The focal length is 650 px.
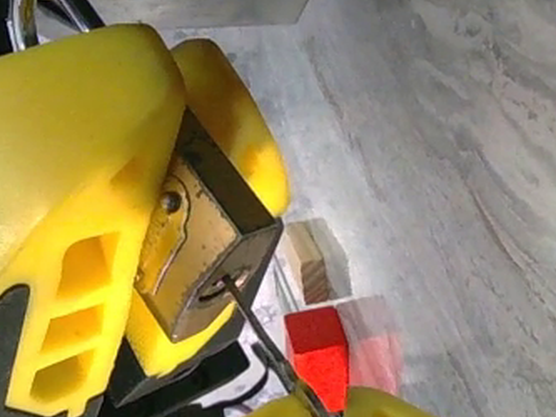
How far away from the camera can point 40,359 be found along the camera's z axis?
0.335ft

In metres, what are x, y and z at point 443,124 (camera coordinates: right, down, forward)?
(0.041, -0.021, 0.159)

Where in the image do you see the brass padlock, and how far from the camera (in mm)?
(201, 241), 95 mm

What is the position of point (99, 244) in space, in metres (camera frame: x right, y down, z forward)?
(-0.026, 0.005, 0.098)

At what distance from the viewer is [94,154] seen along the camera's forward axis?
3.43 inches

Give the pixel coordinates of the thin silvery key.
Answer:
[267,357]

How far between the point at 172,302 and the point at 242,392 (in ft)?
1.194

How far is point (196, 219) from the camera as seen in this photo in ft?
0.311

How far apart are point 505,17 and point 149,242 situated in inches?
2.98

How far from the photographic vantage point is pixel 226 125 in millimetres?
100

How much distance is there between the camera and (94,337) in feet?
0.355

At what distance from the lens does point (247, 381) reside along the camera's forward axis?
1.483 feet

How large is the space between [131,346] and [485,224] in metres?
0.080

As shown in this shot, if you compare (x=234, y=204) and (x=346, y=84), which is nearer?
(x=234, y=204)

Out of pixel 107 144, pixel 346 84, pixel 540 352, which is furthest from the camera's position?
pixel 346 84

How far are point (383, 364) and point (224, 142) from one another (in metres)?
0.200

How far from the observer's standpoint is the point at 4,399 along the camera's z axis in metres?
0.101

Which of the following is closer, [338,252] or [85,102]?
[85,102]

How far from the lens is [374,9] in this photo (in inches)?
7.72
